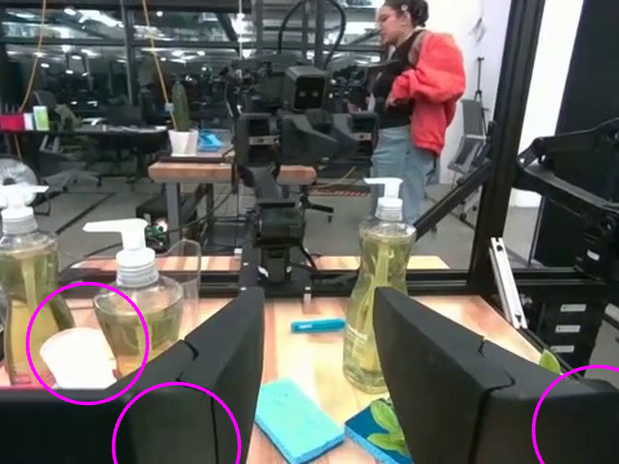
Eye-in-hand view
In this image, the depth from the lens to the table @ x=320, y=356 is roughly 55.3 cm.
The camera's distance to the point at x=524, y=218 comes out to 361.1 cm.
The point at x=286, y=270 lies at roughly 71.1 cm from the camera.
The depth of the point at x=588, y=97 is 257.2 cm.
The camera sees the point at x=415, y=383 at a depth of 8.2 cm.
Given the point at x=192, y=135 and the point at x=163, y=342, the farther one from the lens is the point at x=192, y=135.
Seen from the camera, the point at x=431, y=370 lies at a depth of 7.5 cm.
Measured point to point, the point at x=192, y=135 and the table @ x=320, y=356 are 171.9 cm apart.
